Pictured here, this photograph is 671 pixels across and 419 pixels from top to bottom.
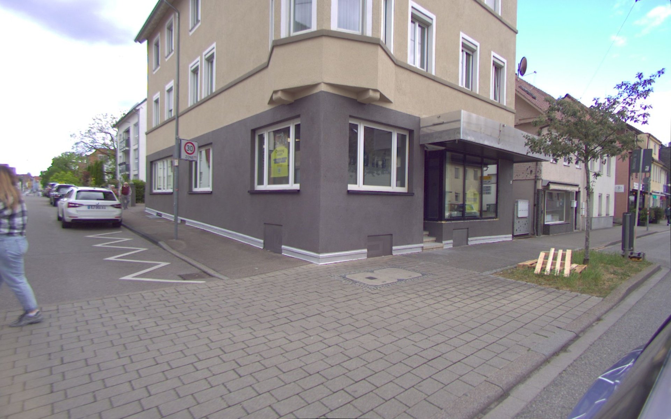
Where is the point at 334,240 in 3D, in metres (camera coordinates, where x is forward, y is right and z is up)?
(7.65, 0.07, -0.73)

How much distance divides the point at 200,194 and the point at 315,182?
702 centimetres

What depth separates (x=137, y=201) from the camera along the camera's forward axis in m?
25.5

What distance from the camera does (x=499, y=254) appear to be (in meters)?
9.57

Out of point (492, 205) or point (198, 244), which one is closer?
point (198, 244)

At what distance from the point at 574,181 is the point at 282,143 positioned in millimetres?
15718

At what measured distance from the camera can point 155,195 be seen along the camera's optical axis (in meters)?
18.1

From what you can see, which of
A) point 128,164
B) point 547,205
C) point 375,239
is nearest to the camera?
point 375,239

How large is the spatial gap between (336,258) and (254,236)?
305cm

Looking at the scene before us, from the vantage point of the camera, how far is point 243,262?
7566 millimetres

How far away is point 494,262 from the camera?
8.27m

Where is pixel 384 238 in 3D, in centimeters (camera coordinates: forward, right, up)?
(891, 137, -82)

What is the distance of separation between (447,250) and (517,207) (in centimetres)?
674

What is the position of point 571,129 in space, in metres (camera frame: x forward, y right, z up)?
(8.23, 5.71, 1.74)

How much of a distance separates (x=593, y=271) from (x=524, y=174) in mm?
10304

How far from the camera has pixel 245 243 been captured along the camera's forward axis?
978 centimetres

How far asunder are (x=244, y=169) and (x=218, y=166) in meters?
1.95

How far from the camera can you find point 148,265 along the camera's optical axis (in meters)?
7.24

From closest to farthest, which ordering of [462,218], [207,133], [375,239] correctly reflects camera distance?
1. [375,239]
2. [462,218]
3. [207,133]

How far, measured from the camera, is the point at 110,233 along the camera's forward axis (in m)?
11.6

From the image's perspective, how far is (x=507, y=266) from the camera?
762 cm

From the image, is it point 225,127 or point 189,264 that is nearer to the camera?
point 189,264

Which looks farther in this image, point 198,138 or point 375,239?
point 198,138
